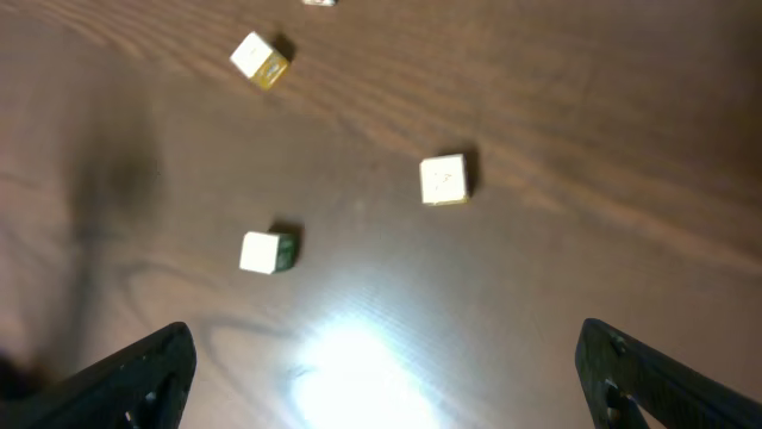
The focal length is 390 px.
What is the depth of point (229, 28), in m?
0.378
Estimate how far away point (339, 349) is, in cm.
32.4
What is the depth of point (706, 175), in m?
0.258
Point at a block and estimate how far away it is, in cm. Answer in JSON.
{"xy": [257, 60], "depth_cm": 33.0}
